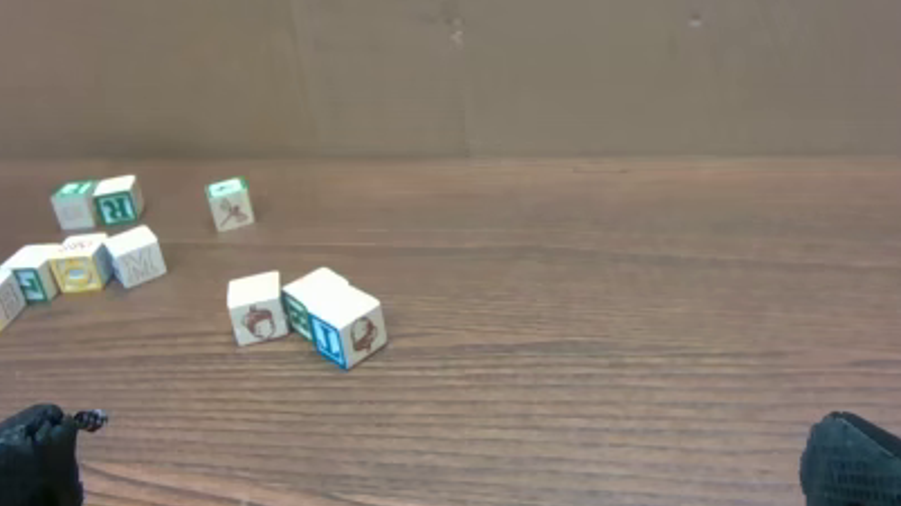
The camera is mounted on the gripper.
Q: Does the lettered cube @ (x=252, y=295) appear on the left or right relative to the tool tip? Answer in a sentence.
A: With respect to the fingers, the lettered cube @ (x=252, y=295) is located on the left.
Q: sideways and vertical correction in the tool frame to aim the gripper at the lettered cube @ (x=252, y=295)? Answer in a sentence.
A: The in-plane displacement from the gripper axis to the lettered cube @ (x=252, y=295) amounts to 0.124 m to the left and 0.169 m down.
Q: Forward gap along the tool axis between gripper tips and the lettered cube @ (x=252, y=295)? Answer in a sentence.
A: The forward offset of the lettered cube @ (x=252, y=295) from the gripper's fingertips along the gripper's axis is 0.292 m.
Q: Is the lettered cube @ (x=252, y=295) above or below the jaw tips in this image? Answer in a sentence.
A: In the image, the lettered cube @ (x=252, y=295) is above the jaw tips.
